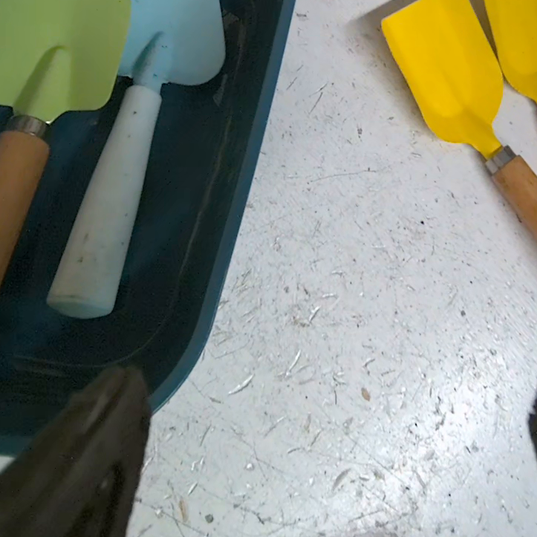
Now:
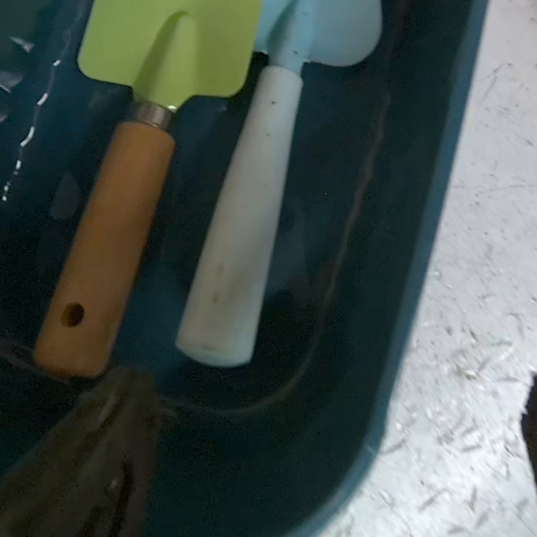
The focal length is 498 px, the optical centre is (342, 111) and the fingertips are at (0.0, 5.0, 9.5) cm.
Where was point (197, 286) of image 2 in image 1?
[67, 254]
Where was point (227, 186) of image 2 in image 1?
[95, 176]
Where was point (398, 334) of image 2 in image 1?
[215, 273]
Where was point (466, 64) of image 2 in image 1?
[271, 76]
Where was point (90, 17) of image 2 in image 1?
out of view
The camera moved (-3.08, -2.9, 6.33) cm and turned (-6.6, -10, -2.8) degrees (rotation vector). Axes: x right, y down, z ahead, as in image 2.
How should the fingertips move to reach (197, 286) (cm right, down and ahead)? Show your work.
In image 1: (67, 254)
Lens distortion: small
With the camera's turn undone = (67, 254) rotated by (6.6, 10, 2.8) degrees = (172, 175)
Shift in y = 175 − 286 = -111 px
Pixels from centre = 175 − 111 = 64 px
Depth = (focal length × move down − pixels from centre × move ahead) / shift = (498 × (-2.9) − 64 × 6.33) / (-111) = (-1444.2 − 405.12) / (-111) = -1849.32 / (-111) = 16.7 cm
Right of the camera ≈ -4.8 cm
Down from the camera ≈ 5.4 cm
From the fingertips = (right, down, depth) − fingertips = (-4.8, 5.4, 16.7) − (0.0, 5.0, 9.5) = (-4.8, 0.4, 7.2) cm
Between the fingers? no
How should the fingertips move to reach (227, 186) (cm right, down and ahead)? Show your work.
In image 1: (95, 176)
Lens distortion: small
With the camera's turn undone = (95, 176) rotated by (6.6, 10, 2.8) degrees = (196, 107)
Shift in y = 107 − 186 = -79 px
Pixels from centre = 107 − 111 = -4 px
Depth = (focal length × move down − pixels from centre × move ahead) / shift = (498 × (-2.9) − (-4) × 6.33) / (-79) = (-1444.2 − (-25.32)) / (-79) = -1418.88 / (-79) = 18.0 cm
Right of the camera ≈ -4.1 cm
Down from the camera ≈ 2.5 cm
From the fingertips = (right, down, depth) − fingertips = (-4.1, 2.5, 18.0) − (0.0, 5.0, 9.5) = (-4.1, -2.5, 8.5) cm
Between the fingers? no
